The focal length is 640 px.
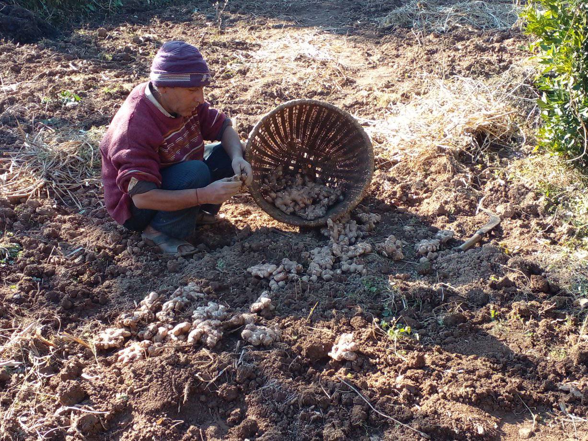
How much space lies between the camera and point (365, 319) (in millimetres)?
3083

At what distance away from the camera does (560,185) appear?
387 centimetres

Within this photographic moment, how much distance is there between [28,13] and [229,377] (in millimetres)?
5998

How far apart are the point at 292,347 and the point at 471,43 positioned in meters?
4.53

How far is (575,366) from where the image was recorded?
109 inches

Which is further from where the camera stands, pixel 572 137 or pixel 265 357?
pixel 572 137

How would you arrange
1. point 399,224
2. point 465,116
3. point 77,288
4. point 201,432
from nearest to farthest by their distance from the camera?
point 201,432 < point 77,288 < point 399,224 < point 465,116

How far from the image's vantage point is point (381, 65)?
245 inches

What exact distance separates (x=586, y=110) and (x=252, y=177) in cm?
196

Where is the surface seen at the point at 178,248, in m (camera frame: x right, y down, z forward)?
(-0.66, 0.16, 3.64)

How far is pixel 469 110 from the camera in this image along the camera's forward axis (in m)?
4.68

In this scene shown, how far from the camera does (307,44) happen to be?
687 centimetres

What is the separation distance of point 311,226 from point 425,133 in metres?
1.36

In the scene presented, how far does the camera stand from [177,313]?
10.2ft

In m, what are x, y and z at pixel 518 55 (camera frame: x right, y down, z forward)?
(2.10, -1.54, 5.84)

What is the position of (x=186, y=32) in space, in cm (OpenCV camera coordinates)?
(-123, -215, 736)

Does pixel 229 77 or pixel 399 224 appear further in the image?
pixel 229 77

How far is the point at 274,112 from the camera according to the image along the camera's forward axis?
3.66 metres

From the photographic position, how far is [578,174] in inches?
152

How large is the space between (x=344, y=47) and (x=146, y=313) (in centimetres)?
456

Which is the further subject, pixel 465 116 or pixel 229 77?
pixel 229 77

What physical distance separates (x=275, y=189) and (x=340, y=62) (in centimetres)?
287

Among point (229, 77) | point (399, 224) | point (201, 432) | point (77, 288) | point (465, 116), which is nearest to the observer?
point (201, 432)
